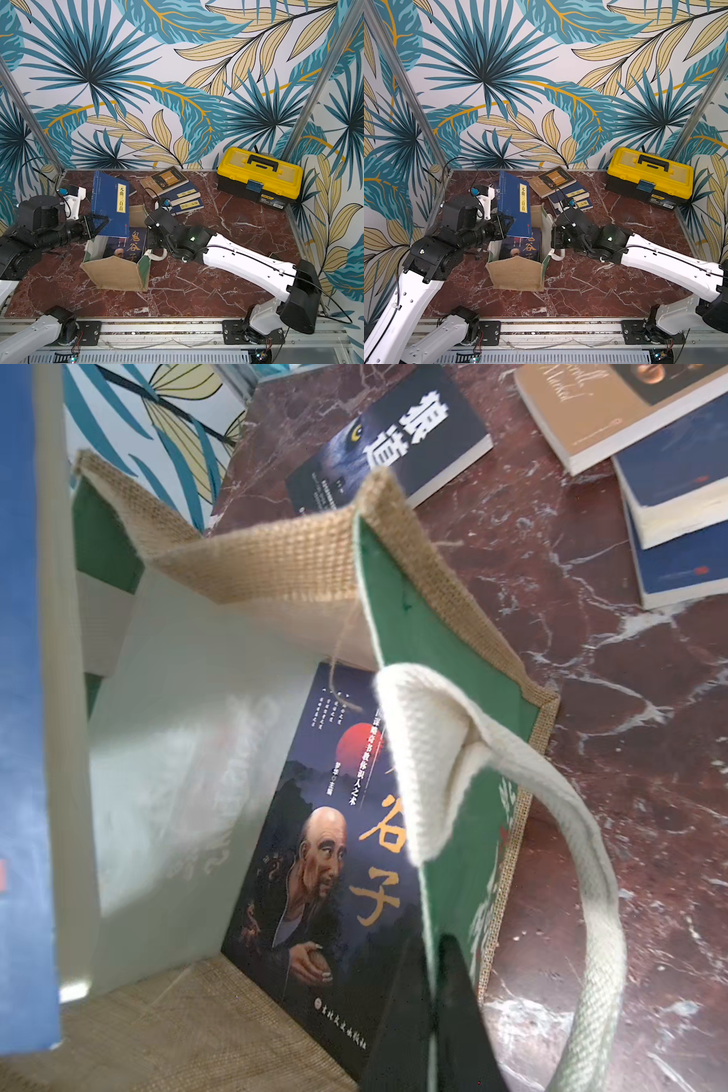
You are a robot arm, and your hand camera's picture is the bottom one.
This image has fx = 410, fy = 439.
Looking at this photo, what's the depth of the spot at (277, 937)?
28.6 centimetres
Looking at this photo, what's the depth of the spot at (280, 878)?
29.6 centimetres
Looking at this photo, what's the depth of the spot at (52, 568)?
9.6 centimetres
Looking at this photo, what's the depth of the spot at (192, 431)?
62.9 centimetres
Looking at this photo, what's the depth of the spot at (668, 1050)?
21.7 centimetres
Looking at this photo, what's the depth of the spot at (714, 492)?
23.3 centimetres
